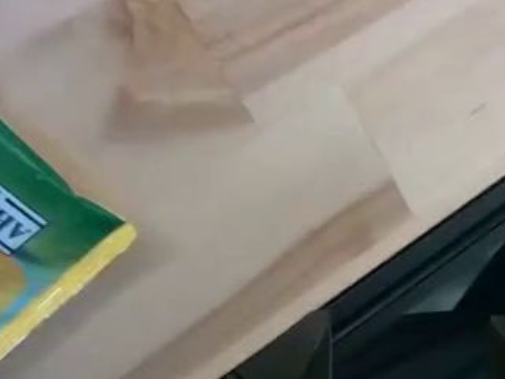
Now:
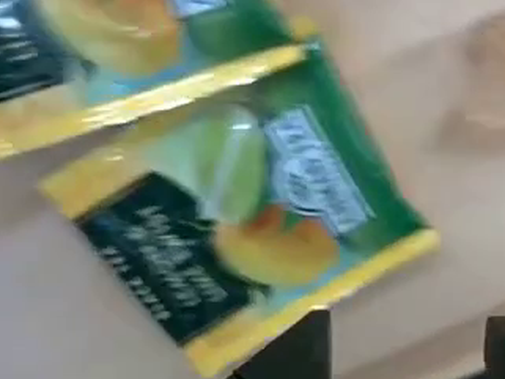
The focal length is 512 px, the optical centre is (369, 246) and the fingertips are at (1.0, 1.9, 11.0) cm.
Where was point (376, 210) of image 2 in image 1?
[47, 214]
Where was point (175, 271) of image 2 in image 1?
out of view
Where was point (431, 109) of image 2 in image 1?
[93, 94]
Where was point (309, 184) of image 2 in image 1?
out of view
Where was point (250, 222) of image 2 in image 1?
out of view
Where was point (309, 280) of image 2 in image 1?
[0, 309]
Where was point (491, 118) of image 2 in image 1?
[166, 95]
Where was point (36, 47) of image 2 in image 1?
out of view
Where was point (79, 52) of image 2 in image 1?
out of view
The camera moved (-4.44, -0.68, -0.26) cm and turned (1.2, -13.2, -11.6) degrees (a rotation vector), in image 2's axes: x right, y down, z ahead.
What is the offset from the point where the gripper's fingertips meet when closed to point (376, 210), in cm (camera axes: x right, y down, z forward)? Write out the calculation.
Match in image 1: (47, 214)
Lens distortion: small
Without the rotation = (47, 214) rotated by (-1.2, 13.2, 11.6) degrees = (203, 181)
Parallax in x = 203 - 376 = -173 px
Pixels from centre = 203 - 369 = -166 px
Depth = (focal length * move right - pixels from centre * move ahead) / parallax = (512 * (-4.44) - (-166) * (-0.26)) / (-173) = (-2273.28 - 43.16) / (-173) = -2316.44 / (-173) = 13.4 cm
Right of the camera = (x - centre x) * depth / focal length = (376 - 369) * 13.4 / 512 = 0.2 cm
Down from the camera = (y - centre y) * depth / focal length = (210 - 246) * 13.4 / 512 = -0.9 cm
From the fingertips = (right, down, depth) - fingertips = (0.2, -0.9, 13.4) - (1.0, 1.9, 11.0) = (-0.8, -2.8, 2.4) cm
Between the fingers? no
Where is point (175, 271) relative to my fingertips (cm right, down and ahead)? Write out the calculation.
Match in image 1: out of view, so can't triangulate
Depth by eye ≈ 13.8 cm
Right of the camera = (x - centre x) * depth / focal length = (175 - 369) * 13.8 / 512 = -5.2 cm
Down from the camera = (y - centre y) * depth / focal length = (271 - 246) * 13.8 / 512 = 0.7 cm
From the fingertips = (right, down, depth) - fingertips = (-5.2, 0.7, 13.8) - (1.0, 1.9, 11.0) = (-6.2, -1.2, 2.8) cm
Between the fingers? no
